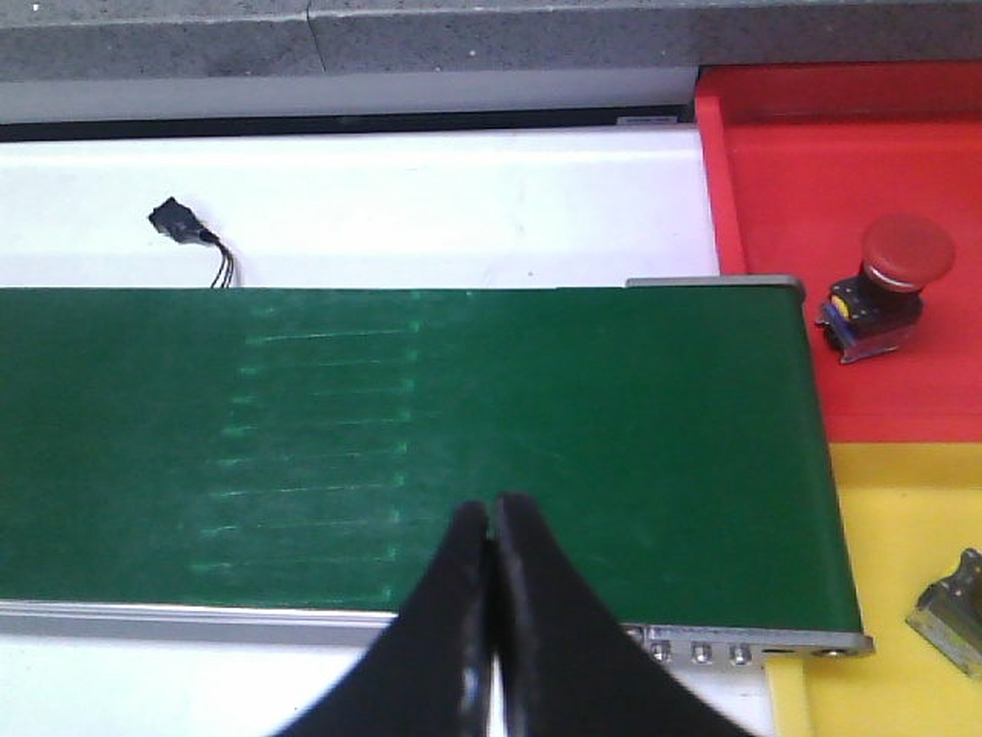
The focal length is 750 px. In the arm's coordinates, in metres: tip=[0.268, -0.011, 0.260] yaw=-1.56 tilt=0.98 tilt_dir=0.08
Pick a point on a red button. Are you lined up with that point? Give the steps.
Red button: at (909, 252)
Going straight down, the gripper lands at: (557, 732)
Gap right in the image ~ 0.166 m
Gap up in the image ~ 0.176 m
Image right, in the arm's axes = (cos(yaw), sin(yaw)) = (cos(-1.56), sin(-1.56)) = (0.011, -1.000)
Image up, in the arm's axes = (-sin(yaw), cos(yaw)) = (1.000, 0.011)
Move = gap right * image right + gap up * image up = 0.166 * (0.011, -1.000) + 0.176 * (1.000, 0.011) = (0.178, -0.164) m
Goal = tip + move = (0.268, -0.011) + (0.178, -0.164) = (0.446, -0.175) m
Distance to move = sqrt(0.178**2 + (-0.164)**2) = 0.242 m
Lined up (within 0.02 m)? 0.242 >= 0.02, so no
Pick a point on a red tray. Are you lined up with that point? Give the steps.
Red tray: at (823, 149)
Going straight down, the gripper lands at: (557, 732)
Gap right in the image ~ 0.180 m
Gap up in the image ~ 0.314 m
Image right, in the arm's axes = (cos(yaw), sin(yaw)) = (cos(-1.56), sin(-1.56)) = (0.011, -1.000)
Image up, in the arm's axes = (-sin(yaw), cos(yaw)) = (1.000, 0.011)
Move = gap right * image right + gap up * image up = 0.180 * (0.011, -1.000) + 0.314 * (1.000, 0.011) = (0.316, -0.177) m
Goal = tip + move = (0.268, -0.011) + (0.316, -0.177) = (0.584, -0.188) m
Distance to move = sqrt(0.316**2 + (-0.177)**2) = 0.362 m
Lined up (within 0.02 m)? 0.362 >= 0.02, so no
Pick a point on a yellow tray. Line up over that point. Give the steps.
Yellow tray: at (912, 495)
Going straight down, the gripper lands at: (557, 732)
Gap right in the image ~ 0.165 m
Gap up in the image ~ 0.098 m
Image right, in the arm's axes = (cos(yaw), sin(yaw)) = (cos(-1.56), sin(-1.56)) = (0.011, -1.000)
Image up, in the arm's axes = (-sin(yaw), cos(yaw)) = (1.000, 0.011)
Move = gap right * image right + gap up * image up = 0.165 * (0.011, -1.000) + 0.098 * (1.000, 0.011) = (0.100, -0.164) m
Goal = tip + move = (0.268, -0.011) + (0.100, -0.164) = (0.368, -0.175) m
Distance to move = sqrt(0.100**2 + (-0.164)**2) = 0.192 m
Already lined up (within 0.02 m)? 0.192 >= 0.02, so no
